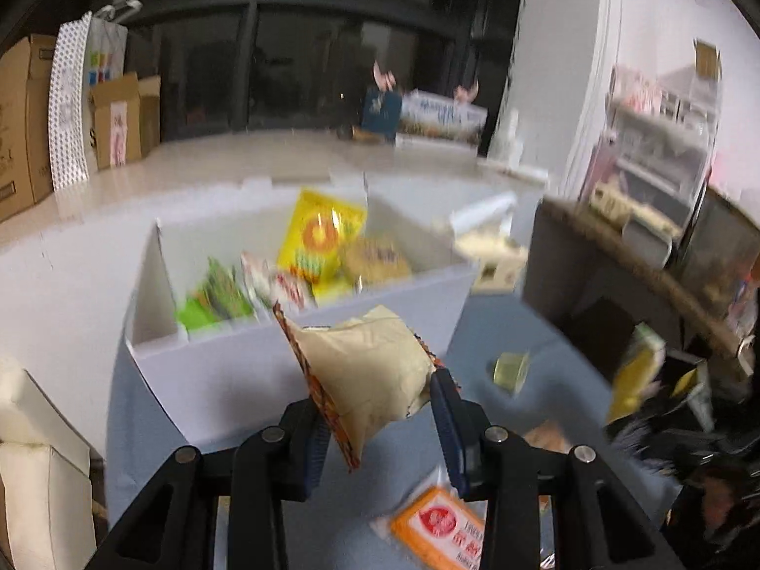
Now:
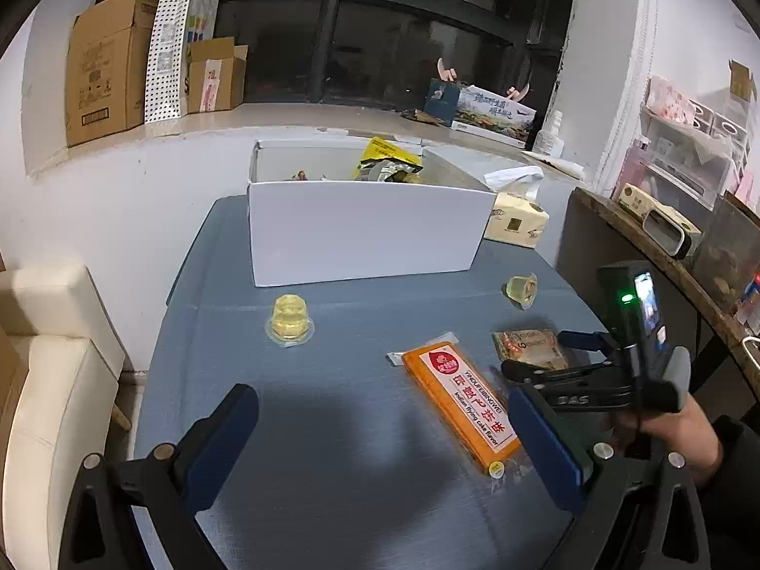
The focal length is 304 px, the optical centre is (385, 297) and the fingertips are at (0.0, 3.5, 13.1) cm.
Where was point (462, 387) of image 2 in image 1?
[464, 545]
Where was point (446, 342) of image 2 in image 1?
[435, 488]
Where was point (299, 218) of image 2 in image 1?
[214, 380]
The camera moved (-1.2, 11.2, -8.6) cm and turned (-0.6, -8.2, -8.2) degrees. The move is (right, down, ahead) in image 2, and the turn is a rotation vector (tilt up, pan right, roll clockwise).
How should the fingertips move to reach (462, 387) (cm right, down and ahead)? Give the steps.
In image 1: (464, 545)
Lens distortion: too large to triangulate
Depth by eye ~ 24.0 cm
Right of the camera ~ 6.4 cm
Down from the camera ~ 7.5 cm
From the fingertips = (right, down, depth) - fingertips = (6.4, 7.5, 24.0) - (0.0, 3.5, 13.1) = (6.4, 4.0, 10.9) cm
Between the fingers? no
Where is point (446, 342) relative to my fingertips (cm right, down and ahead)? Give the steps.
In image 1: (435, 488)
Lens distortion: too large to triangulate
Depth by eye ~ 28.3 cm
Right of the camera ~ 5.8 cm
Down from the camera ~ 4.3 cm
From the fingertips = (right, down, depth) - fingertips = (5.8, 4.3, 28.3) - (0.0, 3.5, 13.1) = (5.8, 0.8, 15.2) cm
Between the fingers? no
